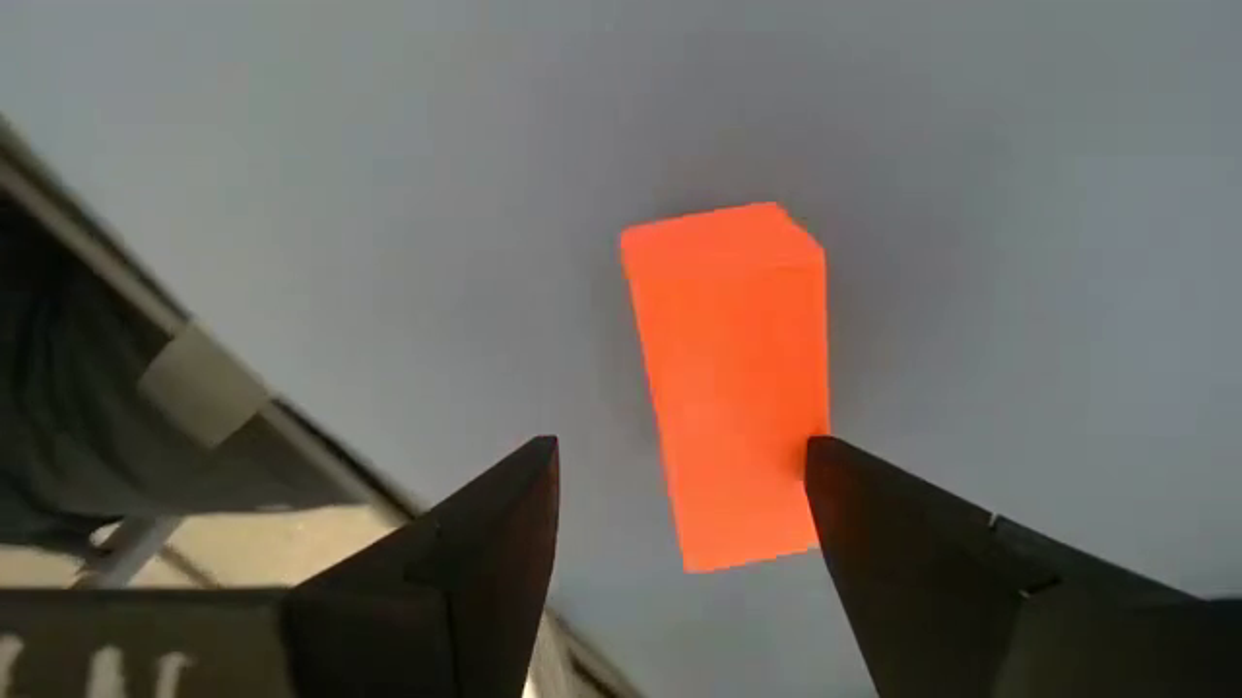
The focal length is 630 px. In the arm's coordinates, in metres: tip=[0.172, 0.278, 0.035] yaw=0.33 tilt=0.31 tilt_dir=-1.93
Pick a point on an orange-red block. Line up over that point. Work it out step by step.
Orange-red block: pixel (732, 379)
Where the gripper would land: (683, 457)
Offset right in the picture: about 0.007 m
Offset up in the picture: about 0.015 m
Picture right, in the arm's axes = (cos(yaw), sin(yaw)) = (cos(0.33), sin(0.33)) = (0.946, 0.324)
Picture up, in the arm's axes = (-sin(yaw), cos(yaw)) = (-0.324, 0.946)
Move = offset right * picture right + offset up * picture up = 0.007 * (0.946, 0.324) + 0.015 * (-0.324, 0.946) = (0.002, 0.016) m
Target = tip + move = (0.172, 0.278) + (0.002, 0.016) = (0.174, 0.294) m
Length of the move = sqrt(0.002^2 + 0.016^2) = 0.016 m
Lined up to begin with (within 0.02 m)? 0.016 < 0.02, so yes
